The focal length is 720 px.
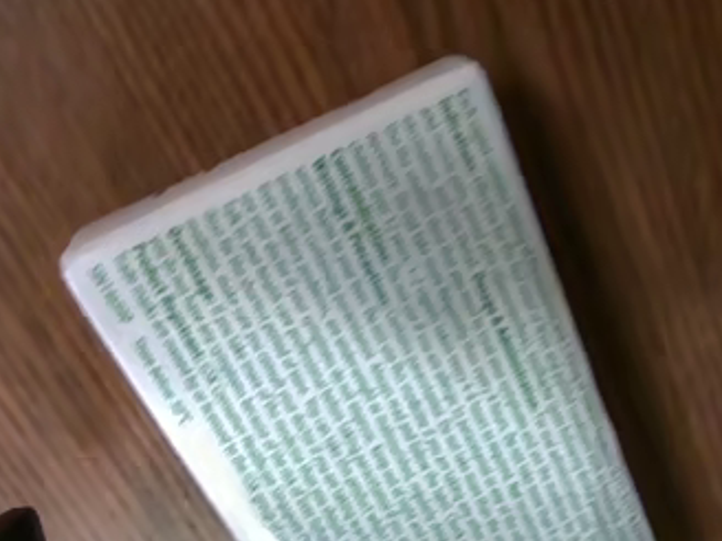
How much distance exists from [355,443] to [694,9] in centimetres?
8.0

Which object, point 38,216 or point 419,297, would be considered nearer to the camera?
point 419,297

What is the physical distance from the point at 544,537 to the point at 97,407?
2.69 inches

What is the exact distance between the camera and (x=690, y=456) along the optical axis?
0.124 meters

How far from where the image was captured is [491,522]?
0.090 m

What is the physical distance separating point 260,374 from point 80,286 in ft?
0.072

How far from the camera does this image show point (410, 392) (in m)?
0.085

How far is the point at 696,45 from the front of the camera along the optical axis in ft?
0.348

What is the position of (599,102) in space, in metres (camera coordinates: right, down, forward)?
(0.036, -0.025, 0.107)

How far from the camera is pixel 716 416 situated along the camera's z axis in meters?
0.123

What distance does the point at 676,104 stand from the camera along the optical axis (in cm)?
10.8

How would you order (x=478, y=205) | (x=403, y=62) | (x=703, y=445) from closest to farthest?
(x=478, y=205) → (x=403, y=62) → (x=703, y=445)

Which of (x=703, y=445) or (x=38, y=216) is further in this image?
(x=703, y=445)

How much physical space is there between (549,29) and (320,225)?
50mm

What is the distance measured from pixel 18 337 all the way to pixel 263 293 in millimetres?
47

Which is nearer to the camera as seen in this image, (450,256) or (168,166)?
(450,256)

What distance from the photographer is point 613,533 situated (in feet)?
0.302

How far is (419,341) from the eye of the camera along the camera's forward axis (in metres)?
0.084

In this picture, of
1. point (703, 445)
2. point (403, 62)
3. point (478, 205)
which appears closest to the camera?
point (478, 205)

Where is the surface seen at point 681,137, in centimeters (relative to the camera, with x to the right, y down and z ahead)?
(5.0, -2.1, 10.9)

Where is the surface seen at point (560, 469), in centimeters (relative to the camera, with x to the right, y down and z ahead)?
(2.5, 2.5, 8.9)

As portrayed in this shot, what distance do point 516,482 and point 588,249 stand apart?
4.2cm

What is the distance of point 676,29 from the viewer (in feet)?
0.345
